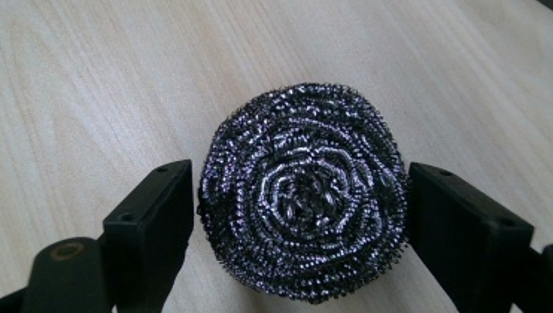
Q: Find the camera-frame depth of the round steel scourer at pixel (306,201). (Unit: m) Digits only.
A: 0.080
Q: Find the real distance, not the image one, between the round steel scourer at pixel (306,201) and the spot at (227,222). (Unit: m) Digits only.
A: 0.021
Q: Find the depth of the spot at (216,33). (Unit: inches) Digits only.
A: 4.9
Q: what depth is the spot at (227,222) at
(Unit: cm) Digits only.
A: 8.4
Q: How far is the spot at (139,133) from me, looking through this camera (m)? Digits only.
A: 0.121
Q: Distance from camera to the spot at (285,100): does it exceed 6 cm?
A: yep
